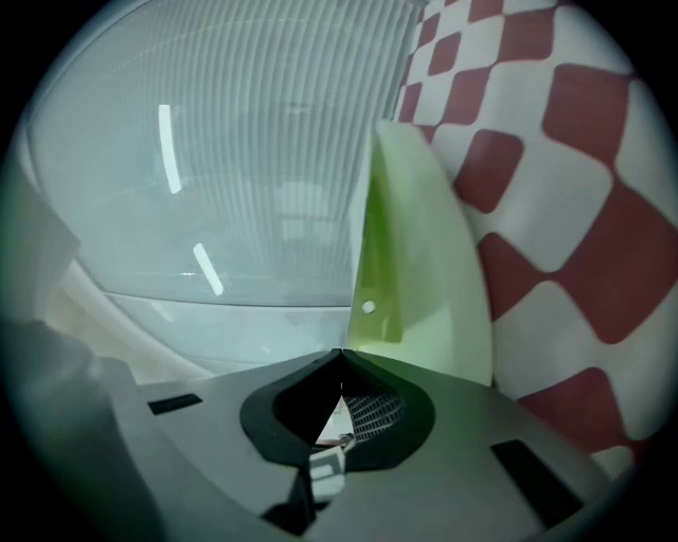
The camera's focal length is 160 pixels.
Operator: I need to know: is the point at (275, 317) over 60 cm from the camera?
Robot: Yes
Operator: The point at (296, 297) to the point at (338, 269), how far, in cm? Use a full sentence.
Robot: The actual distance between the point at (296, 297) and the point at (338, 269) is close to 24.5 cm.
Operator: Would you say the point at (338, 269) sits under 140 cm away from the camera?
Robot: Yes
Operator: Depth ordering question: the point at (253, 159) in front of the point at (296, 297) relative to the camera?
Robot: Yes
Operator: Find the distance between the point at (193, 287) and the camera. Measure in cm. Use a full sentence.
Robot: Relative to the camera, the point at (193, 287) sits at a depth of 55.2 cm.
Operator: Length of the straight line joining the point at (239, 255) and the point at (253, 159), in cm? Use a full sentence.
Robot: The point at (239, 255) and the point at (253, 159) are 31.2 cm apart.
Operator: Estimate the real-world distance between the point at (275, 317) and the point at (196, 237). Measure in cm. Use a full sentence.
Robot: Between the point at (275, 317) and the point at (196, 237), the distance is 51.3 cm.
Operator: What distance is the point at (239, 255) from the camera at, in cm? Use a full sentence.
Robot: The camera's distance to the point at (239, 255) comes out to 48.7 cm.
